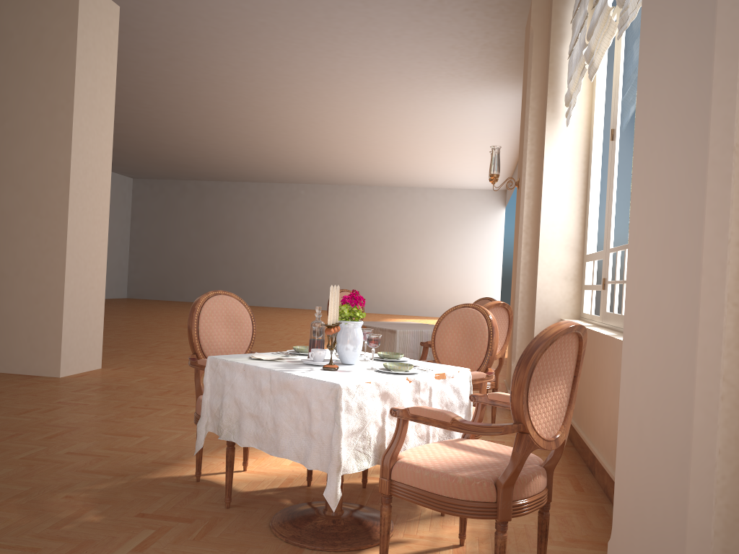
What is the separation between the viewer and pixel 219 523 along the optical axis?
2610mm

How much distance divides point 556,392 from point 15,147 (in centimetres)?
559

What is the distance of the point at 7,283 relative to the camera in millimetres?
5835

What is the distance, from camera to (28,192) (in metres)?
5.80

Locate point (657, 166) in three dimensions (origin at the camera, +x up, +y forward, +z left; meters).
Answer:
(0.26, 1.41, -0.63)

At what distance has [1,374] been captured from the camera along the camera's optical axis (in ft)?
19.0

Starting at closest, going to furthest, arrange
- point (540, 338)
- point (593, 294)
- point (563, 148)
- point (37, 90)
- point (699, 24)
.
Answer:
point (699, 24)
point (540, 338)
point (593, 294)
point (563, 148)
point (37, 90)

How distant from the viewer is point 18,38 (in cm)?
582

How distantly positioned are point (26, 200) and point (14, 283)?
0.76 m

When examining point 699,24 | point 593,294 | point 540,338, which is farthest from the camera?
point 593,294

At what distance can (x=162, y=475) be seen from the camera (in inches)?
125

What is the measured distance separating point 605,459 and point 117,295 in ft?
65.3

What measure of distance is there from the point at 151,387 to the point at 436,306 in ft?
48.7

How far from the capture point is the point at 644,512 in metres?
1.36

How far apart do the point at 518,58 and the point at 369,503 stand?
6936mm

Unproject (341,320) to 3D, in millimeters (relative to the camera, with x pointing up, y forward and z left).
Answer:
(-144, 2562, 111)

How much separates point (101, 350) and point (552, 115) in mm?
4778

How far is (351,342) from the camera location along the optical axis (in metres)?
2.54

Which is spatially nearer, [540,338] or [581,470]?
[540,338]

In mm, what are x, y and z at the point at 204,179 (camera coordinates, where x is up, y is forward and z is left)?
(3408, 20802, 5360)

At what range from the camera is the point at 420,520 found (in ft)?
9.05

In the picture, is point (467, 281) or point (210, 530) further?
point (467, 281)

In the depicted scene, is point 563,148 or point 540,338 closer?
point 540,338
